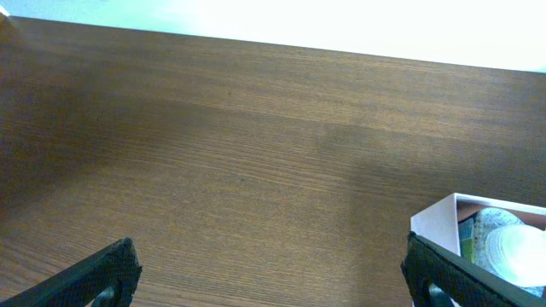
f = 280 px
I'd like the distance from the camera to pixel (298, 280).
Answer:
31 centimeters.
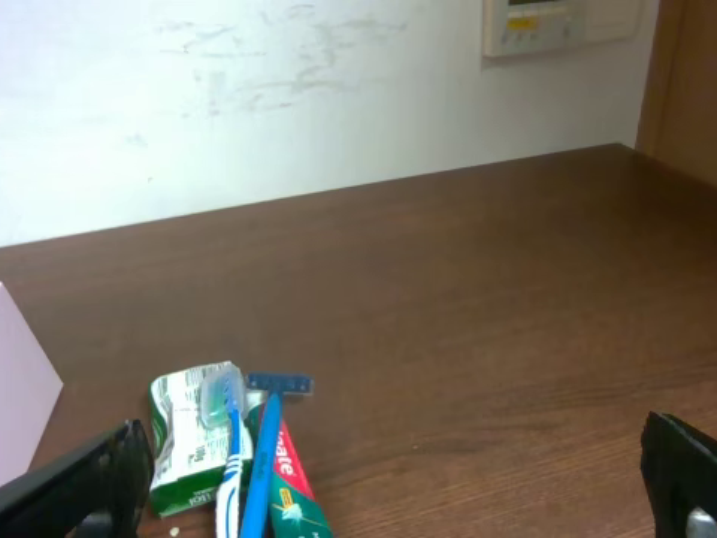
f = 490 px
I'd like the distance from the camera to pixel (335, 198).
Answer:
61 centimeters.
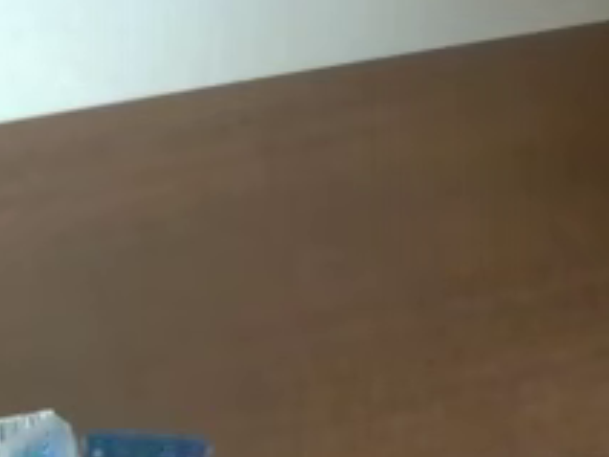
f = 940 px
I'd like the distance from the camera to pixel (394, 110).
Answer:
58 centimeters.
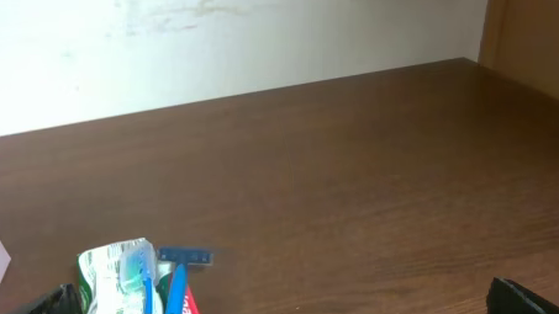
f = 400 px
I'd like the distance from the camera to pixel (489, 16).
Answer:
69 centimeters.
